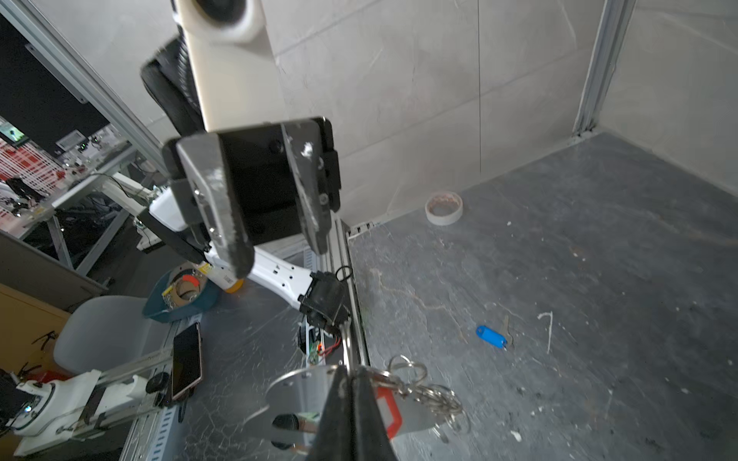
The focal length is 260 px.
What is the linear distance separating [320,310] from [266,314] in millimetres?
271

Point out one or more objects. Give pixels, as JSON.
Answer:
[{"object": "flat grey metal tag", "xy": [297, 393]}, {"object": "red key", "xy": [389, 412]}]

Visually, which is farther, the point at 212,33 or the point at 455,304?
the point at 455,304

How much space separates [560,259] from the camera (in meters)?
0.496

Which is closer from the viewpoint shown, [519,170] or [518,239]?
[518,239]

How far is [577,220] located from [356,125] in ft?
1.692

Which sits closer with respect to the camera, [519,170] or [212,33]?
[212,33]

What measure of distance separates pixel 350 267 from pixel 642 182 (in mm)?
646

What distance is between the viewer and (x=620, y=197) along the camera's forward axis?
53.1 centimetres

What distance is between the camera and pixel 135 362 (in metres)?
0.709

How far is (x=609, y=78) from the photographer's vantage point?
62.6 cm

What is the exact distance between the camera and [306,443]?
1.267 ft

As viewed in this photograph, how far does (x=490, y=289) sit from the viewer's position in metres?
0.509

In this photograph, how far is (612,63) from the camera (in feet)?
1.990

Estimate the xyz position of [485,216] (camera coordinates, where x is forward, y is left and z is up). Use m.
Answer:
(0.618, -0.320, 0.031)

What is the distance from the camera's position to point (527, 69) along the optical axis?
61.4 centimetres

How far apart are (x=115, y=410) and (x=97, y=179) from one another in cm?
57.1

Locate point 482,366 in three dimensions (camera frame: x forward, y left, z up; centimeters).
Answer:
(43.5, -21.9, -21.4)
